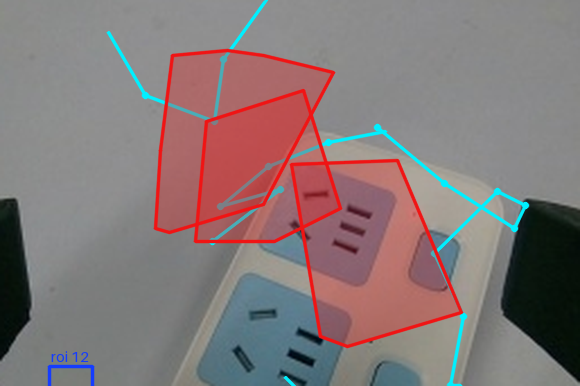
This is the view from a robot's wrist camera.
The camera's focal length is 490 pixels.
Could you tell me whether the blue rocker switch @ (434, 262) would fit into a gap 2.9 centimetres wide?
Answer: yes
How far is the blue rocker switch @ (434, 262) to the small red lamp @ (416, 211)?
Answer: 1.7 centimetres
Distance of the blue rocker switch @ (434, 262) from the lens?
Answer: 14.3 centimetres
